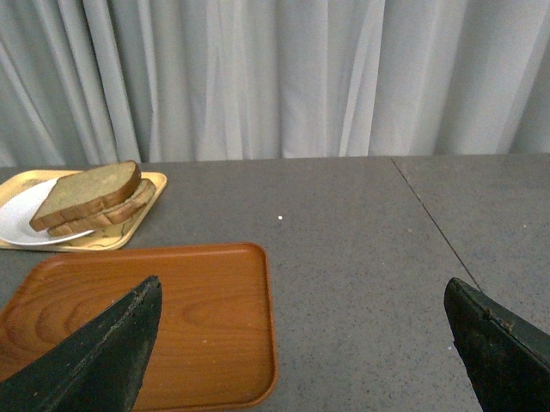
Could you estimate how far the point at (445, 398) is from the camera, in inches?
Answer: Estimated at 12.1in.
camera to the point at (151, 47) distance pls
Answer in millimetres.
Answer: Somewhere near 588mm.
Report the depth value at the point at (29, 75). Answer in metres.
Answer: Around 0.633m.
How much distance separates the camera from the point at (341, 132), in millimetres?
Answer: About 685mm from the camera.
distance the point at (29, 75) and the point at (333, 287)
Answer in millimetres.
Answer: Close to 668mm.
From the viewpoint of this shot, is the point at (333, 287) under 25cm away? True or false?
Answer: false
